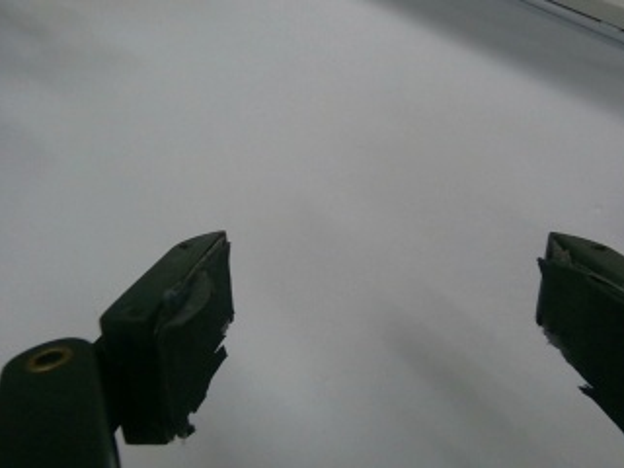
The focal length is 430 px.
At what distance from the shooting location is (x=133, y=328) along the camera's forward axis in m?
0.067

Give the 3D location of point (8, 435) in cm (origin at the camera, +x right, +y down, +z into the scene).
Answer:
(-3.7, 2.5, 5.5)

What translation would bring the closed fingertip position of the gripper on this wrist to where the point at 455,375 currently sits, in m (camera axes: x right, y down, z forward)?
(0.032, 0.044, 0.035)

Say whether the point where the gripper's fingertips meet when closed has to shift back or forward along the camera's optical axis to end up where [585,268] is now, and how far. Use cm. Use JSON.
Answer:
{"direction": "back", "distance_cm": 3.4}

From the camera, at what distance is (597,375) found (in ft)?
0.242

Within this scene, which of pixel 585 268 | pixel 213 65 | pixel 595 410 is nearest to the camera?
pixel 585 268

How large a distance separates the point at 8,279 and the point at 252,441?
133 mm

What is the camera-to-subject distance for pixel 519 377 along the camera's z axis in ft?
0.467

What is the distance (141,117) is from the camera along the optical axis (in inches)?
9.03

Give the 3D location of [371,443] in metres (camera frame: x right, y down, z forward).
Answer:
(0.020, 0.071, 0.142)

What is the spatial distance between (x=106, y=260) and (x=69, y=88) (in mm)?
117

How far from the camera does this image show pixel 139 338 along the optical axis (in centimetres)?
6.7

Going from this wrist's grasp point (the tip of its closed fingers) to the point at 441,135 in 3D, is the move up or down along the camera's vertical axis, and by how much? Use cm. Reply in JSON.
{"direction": "up", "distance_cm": 5.2}

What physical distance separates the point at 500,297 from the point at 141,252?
5.96 inches

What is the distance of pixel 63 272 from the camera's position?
0.640 ft

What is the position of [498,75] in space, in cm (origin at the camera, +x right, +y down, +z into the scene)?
(9.3, -7.9, 20.2)

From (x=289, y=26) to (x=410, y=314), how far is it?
17.8 cm

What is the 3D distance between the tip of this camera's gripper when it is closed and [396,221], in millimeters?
70

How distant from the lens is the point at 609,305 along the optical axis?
2.75 inches

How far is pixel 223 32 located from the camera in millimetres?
249

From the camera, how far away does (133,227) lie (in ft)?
0.654

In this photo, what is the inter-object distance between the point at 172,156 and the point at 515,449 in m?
0.191

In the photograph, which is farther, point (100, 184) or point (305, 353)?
point (100, 184)

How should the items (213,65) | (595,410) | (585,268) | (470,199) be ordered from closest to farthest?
1. (585,268)
2. (595,410)
3. (470,199)
4. (213,65)

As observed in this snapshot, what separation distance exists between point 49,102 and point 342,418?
229 millimetres

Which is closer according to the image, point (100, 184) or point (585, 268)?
point (585, 268)

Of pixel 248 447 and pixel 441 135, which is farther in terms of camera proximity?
pixel 441 135
